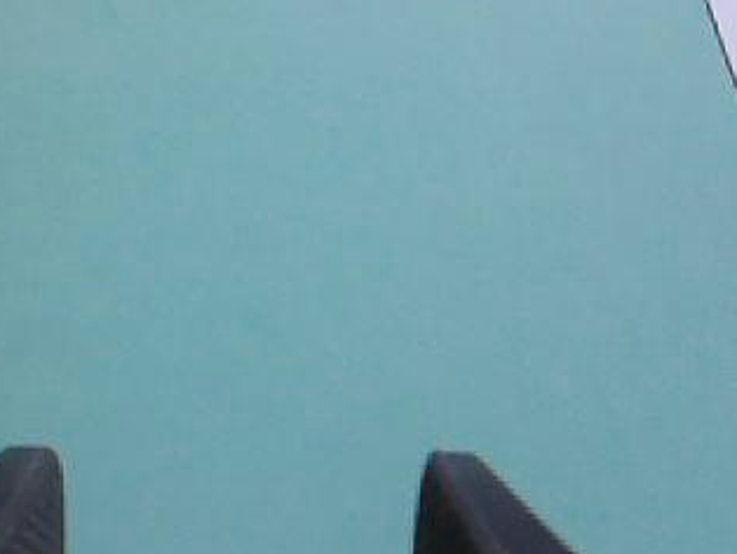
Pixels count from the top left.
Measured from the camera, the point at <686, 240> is 50.6 cm away.
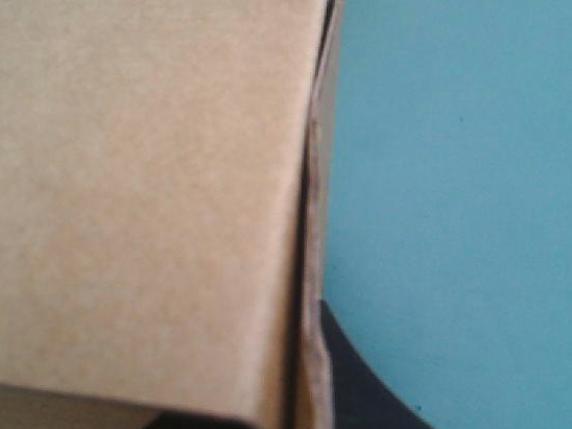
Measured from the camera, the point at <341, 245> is 31.1 cm away.
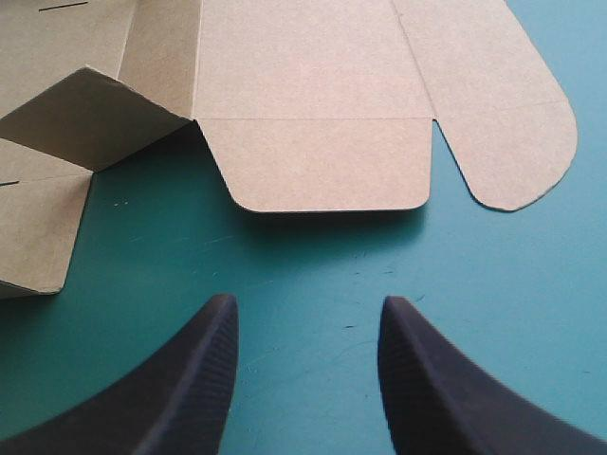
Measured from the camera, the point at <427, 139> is 34.4 cm away.
